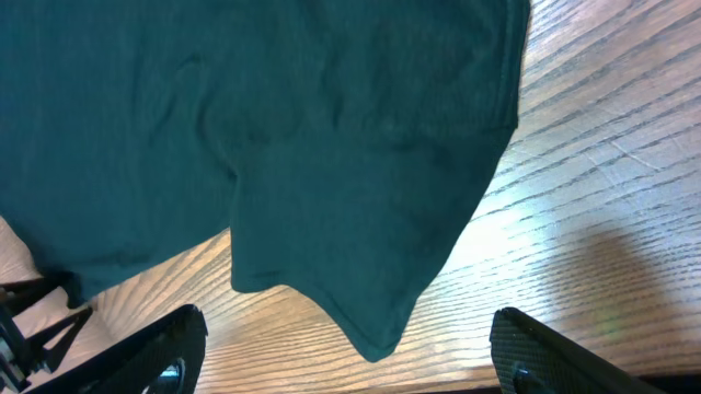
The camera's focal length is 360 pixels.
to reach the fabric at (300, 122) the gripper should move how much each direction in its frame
left 3.0cm, up 2.1cm, forward 14.6cm
